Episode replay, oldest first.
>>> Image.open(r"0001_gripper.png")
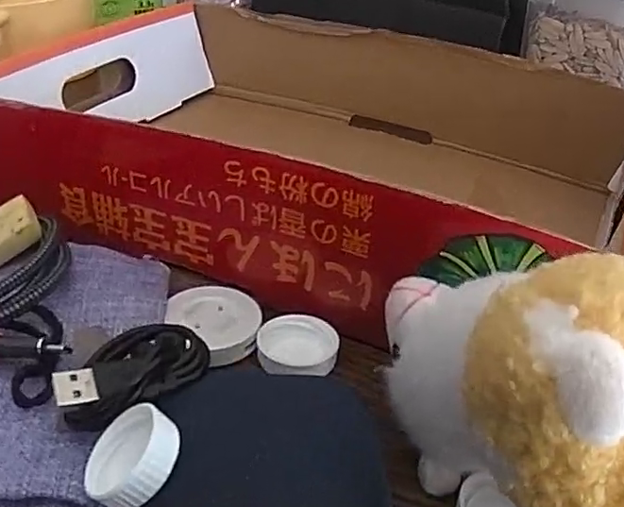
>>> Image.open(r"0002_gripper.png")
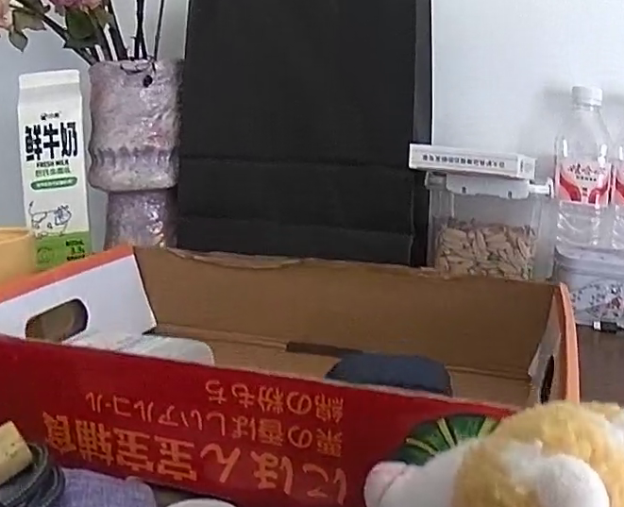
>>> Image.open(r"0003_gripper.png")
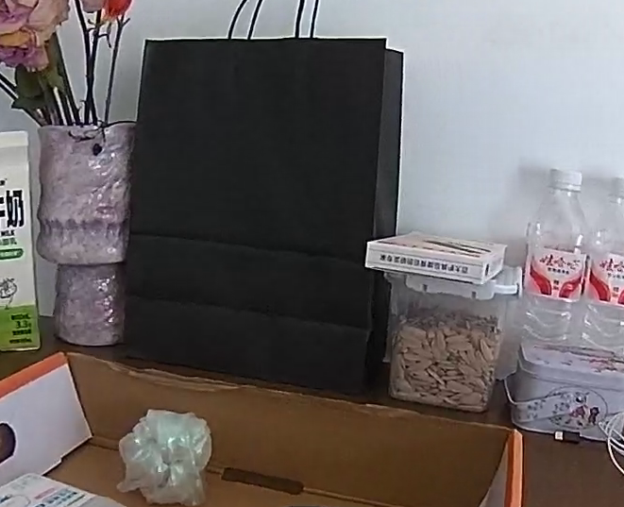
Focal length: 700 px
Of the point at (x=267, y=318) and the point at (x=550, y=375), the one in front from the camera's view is the point at (x=550, y=375).
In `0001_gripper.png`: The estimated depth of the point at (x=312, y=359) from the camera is 25cm.
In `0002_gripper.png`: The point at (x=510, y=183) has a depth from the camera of 62cm.
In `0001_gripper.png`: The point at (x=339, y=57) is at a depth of 46cm.
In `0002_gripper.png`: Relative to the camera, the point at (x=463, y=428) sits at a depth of 25cm.
